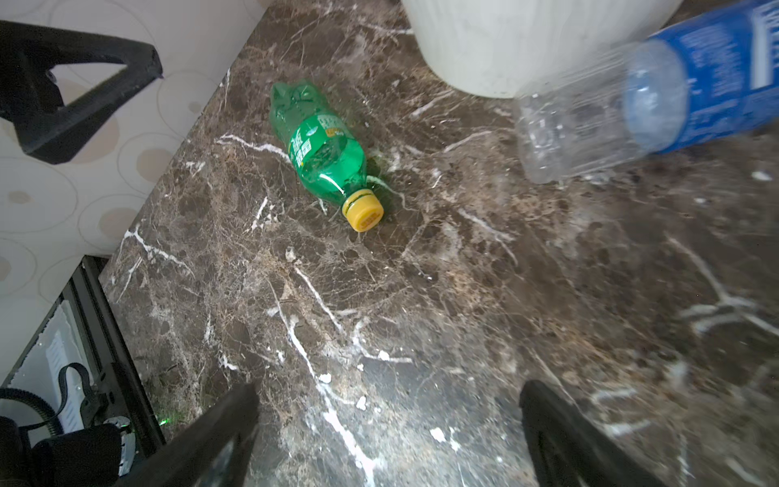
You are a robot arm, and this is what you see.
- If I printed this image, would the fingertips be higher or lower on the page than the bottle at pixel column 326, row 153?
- Lower.
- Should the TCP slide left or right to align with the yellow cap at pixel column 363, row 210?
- Left.
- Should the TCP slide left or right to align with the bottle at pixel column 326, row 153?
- Left.
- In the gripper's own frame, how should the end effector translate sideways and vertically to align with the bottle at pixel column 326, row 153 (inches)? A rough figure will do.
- Left by 2 inches, then up by 2 inches.
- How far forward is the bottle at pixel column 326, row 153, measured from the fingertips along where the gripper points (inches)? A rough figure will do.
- 7 inches.
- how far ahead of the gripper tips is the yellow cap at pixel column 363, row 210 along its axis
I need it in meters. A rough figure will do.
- 0.14 meters.
